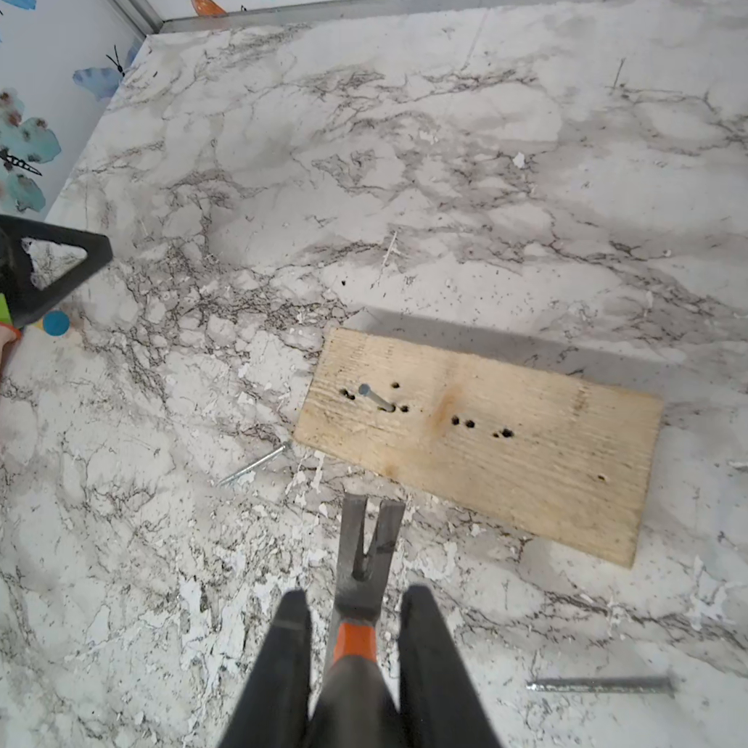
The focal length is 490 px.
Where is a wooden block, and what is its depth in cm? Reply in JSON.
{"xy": [529, 444], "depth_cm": 25.9}
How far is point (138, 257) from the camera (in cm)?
53.4
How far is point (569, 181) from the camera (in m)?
0.34
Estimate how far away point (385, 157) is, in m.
0.42
